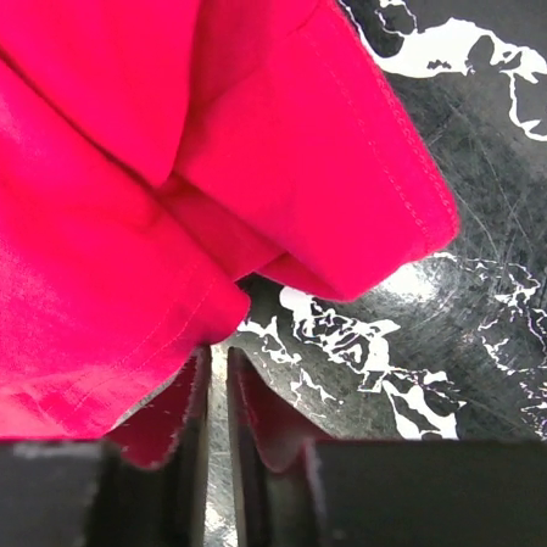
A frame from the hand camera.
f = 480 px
How far must the fingertips go to be at the red cloth located at x=62, y=176? No need to be exact.

About 70 millimetres.

